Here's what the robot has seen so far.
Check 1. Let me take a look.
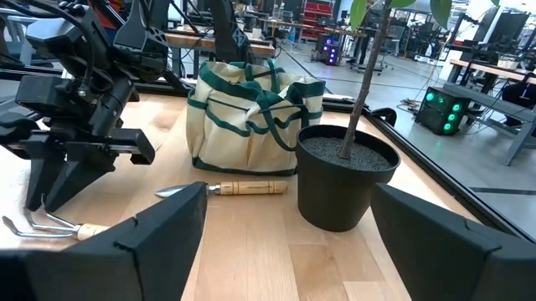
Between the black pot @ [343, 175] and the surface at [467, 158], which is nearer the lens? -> the black pot @ [343, 175]
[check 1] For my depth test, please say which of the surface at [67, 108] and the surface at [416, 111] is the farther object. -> the surface at [416, 111]
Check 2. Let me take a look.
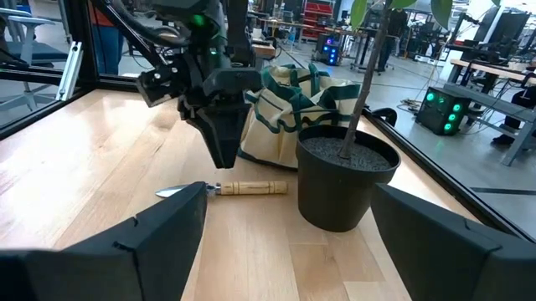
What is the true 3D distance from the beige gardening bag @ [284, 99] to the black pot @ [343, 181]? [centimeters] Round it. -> 15cm
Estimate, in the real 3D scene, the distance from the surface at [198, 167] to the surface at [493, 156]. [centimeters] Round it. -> 330cm
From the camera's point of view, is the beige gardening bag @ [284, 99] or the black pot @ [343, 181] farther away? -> the beige gardening bag
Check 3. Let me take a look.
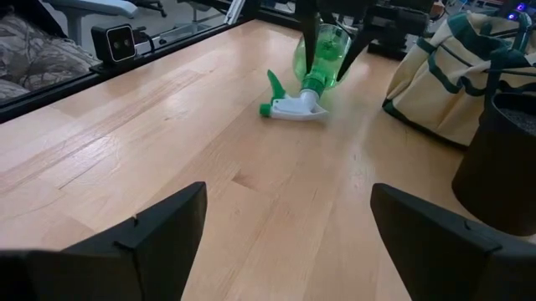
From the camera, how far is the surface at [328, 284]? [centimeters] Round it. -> 19cm
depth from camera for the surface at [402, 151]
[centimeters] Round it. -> 33cm
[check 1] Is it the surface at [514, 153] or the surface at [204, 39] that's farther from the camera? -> the surface at [514, 153]
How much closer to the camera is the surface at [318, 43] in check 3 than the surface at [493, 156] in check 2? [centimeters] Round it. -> 237cm
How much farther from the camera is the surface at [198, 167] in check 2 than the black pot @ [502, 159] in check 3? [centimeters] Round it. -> 18cm
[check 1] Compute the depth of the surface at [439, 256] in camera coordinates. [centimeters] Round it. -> 7cm
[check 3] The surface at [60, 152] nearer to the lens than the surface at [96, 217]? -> no
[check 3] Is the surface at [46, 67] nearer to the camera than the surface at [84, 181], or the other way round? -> the surface at [84, 181]
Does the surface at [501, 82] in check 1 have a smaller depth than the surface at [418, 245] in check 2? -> no
